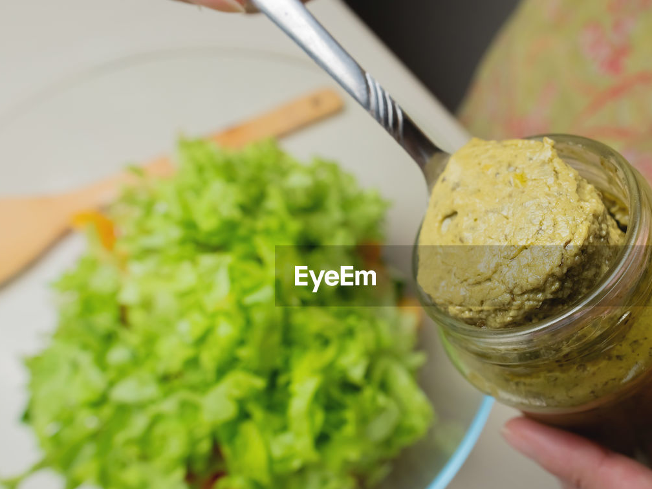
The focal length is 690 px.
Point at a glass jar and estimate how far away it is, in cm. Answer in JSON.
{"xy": [612, 337], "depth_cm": 17.1}
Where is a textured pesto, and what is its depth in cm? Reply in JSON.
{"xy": [513, 234], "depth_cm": 16.6}
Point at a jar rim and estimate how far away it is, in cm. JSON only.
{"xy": [596, 292], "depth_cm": 16.0}
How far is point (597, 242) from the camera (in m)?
0.166
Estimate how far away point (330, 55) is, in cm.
19.3
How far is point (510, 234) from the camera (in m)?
0.166
